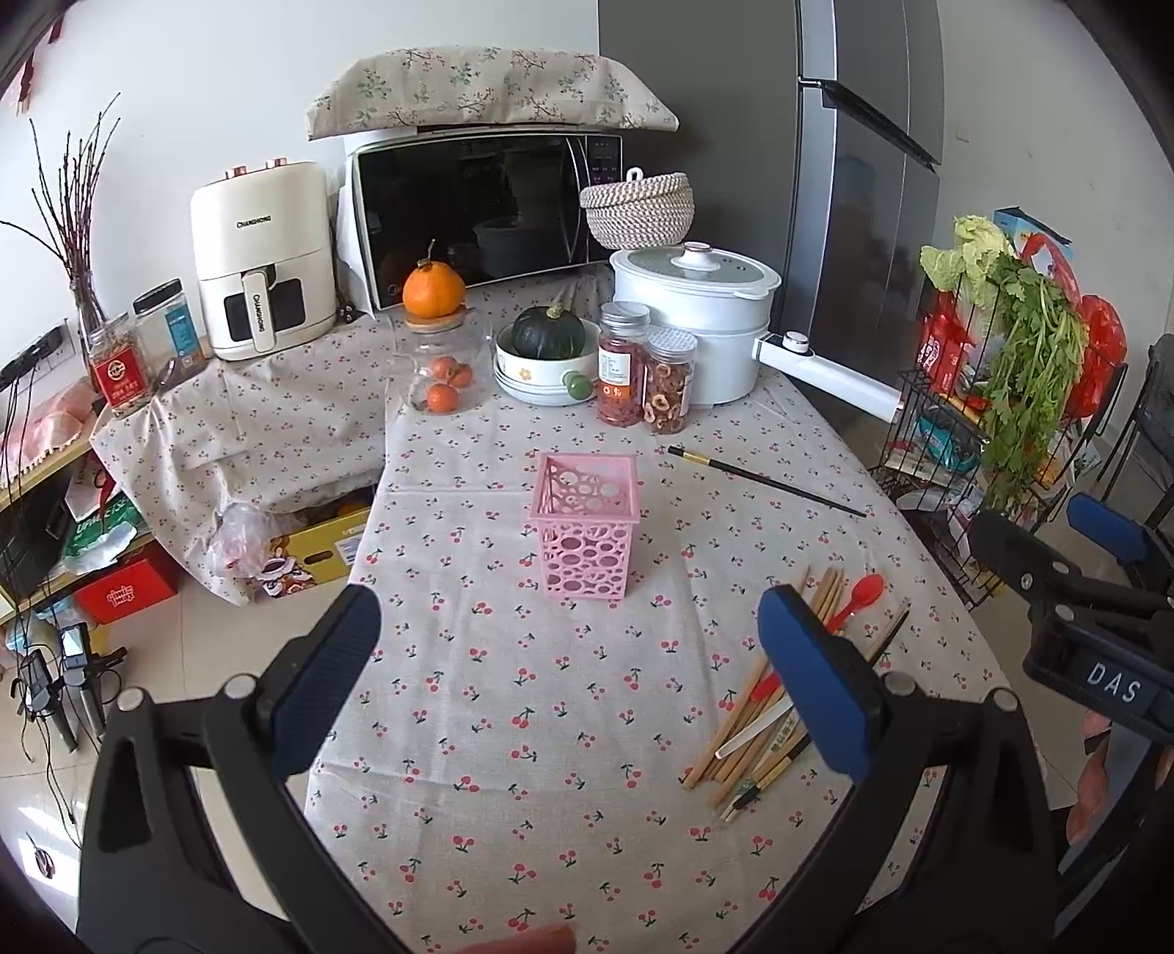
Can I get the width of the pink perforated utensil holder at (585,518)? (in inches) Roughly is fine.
approx. 3 in
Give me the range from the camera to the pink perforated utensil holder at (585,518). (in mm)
approx. 309 mm
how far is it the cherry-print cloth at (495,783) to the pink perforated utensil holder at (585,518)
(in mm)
approx. 197 mm
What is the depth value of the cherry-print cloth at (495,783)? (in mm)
approx. 243 mm
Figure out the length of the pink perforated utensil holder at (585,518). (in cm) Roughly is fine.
approx. 12 cm
